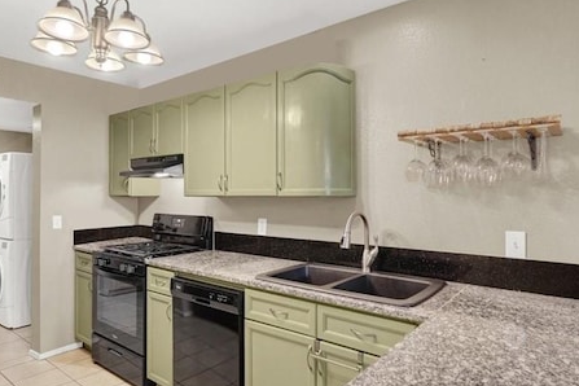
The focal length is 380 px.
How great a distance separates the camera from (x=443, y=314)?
150 centimetres

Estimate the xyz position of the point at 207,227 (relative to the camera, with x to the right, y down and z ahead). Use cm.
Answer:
(-66, 28, 305)

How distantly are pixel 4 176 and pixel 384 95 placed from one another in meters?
3.80

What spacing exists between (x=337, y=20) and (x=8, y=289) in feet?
13.5

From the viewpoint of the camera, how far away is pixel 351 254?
92.0 inches

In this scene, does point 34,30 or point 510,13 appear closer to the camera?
point 510,13

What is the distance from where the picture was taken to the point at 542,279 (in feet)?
5.84

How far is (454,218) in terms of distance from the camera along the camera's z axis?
2.02 m

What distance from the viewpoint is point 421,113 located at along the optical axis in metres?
2.12

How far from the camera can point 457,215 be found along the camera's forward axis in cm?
201

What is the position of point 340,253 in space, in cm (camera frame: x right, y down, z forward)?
(31, 37, 238)

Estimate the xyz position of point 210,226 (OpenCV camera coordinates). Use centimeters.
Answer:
(-64, 27, 305)

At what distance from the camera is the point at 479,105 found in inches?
76.5

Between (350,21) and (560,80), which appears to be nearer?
(560,80)

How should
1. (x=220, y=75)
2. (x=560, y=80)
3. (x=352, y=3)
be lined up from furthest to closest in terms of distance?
(x=220, y=75)
(x=352, y=3)
(x=560, y=80)

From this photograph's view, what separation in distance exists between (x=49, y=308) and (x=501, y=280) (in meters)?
3.35

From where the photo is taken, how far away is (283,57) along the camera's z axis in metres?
2.69

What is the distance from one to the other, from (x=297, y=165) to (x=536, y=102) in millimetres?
1209

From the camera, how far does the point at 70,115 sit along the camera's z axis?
328cm

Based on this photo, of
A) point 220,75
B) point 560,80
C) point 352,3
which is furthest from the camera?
point 220,75

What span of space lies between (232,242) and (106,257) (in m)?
0.97

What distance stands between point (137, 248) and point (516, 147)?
2658 millimetres

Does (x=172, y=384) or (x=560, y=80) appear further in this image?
(x=172, y=384)
